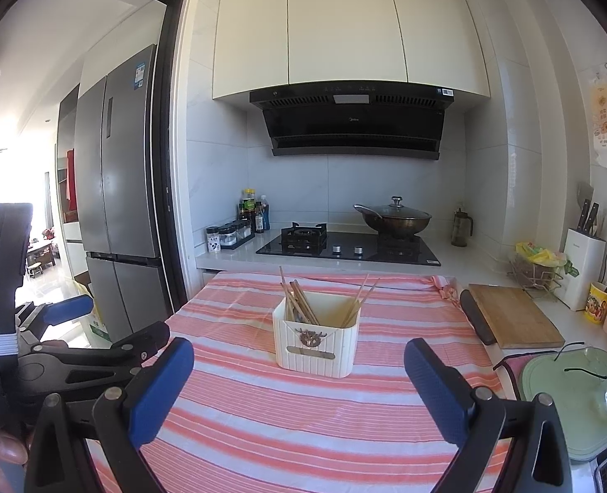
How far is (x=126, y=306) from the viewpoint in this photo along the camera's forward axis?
1204 mm

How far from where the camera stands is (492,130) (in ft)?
2.57

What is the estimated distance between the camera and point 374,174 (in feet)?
4.32

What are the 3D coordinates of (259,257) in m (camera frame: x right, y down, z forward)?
(-0.174, 0.043, 1.004)

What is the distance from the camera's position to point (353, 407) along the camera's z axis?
1.245 ft

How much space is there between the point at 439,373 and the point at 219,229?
3.537 ft

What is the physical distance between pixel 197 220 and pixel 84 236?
3.155 ft

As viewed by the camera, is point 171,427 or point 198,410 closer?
point 171,427

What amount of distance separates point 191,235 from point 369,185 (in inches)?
36.91

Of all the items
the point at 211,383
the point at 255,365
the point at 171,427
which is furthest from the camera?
the point at 255,365

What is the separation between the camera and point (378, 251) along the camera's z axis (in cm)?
104.9

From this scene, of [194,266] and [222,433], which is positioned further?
[194,266]

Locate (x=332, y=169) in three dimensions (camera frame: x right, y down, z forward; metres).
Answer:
(0.160, -0.428, 1.362)

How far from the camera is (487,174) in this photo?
0.89 m

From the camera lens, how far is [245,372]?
46.9 centimetres

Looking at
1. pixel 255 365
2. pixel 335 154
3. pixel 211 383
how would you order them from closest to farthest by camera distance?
pixel 211 383 → pixel 255 365 → pixel 335 154

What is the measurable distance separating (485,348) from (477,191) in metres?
0.86

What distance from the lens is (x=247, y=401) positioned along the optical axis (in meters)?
0.40

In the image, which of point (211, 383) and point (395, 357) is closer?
point (211, 383)

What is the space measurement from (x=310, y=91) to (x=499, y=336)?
3.491 feet

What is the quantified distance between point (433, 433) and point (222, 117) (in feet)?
4.66

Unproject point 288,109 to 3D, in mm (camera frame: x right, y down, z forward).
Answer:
(-70, -668, 1113)

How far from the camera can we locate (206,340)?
0.56 m
